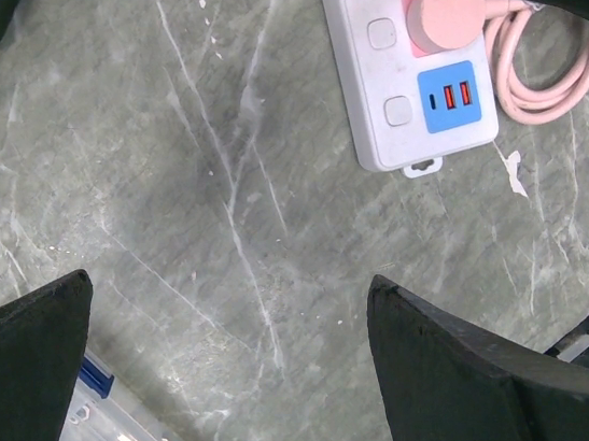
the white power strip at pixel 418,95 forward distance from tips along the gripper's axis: 5.4 inches
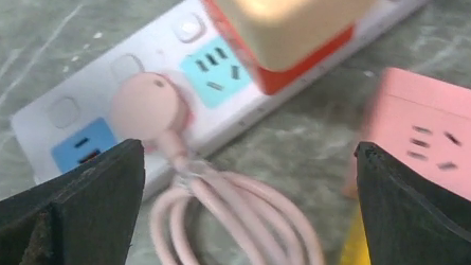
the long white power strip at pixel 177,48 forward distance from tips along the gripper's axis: 4.1 inches
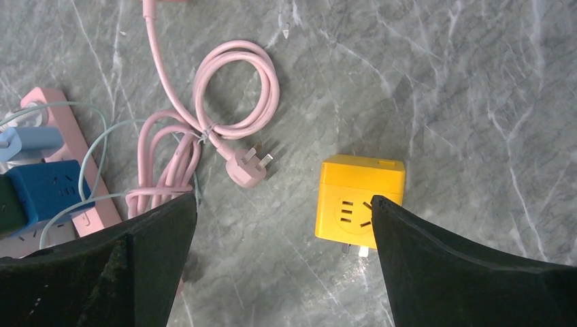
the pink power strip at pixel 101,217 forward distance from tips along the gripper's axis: 3.5 inches
